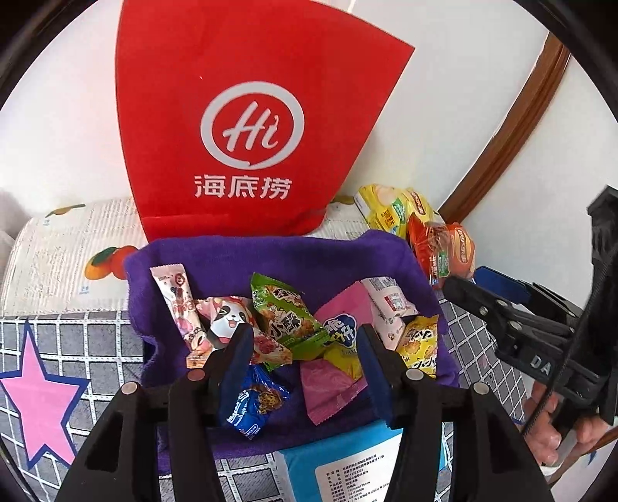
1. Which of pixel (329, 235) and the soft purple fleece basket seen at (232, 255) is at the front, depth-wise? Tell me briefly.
Looks like the soft purple fleece basket seen at (232, 255).
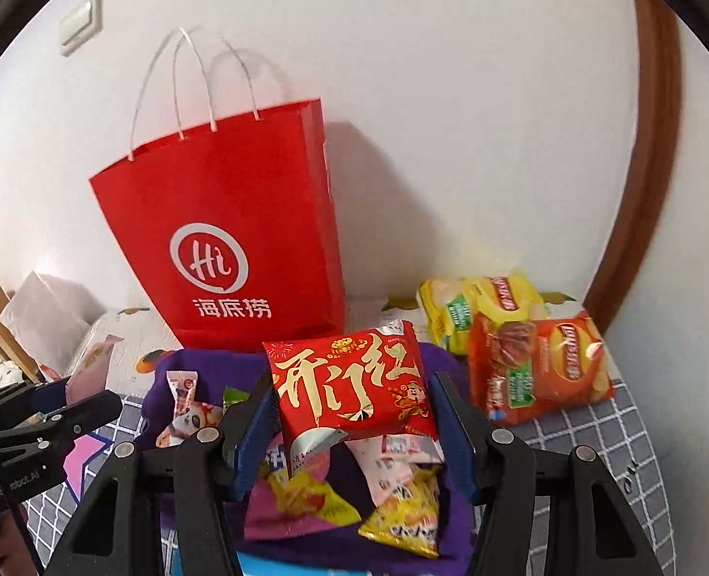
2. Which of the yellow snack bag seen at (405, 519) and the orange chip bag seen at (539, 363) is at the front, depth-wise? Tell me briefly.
Looks like the yellow snack bag.
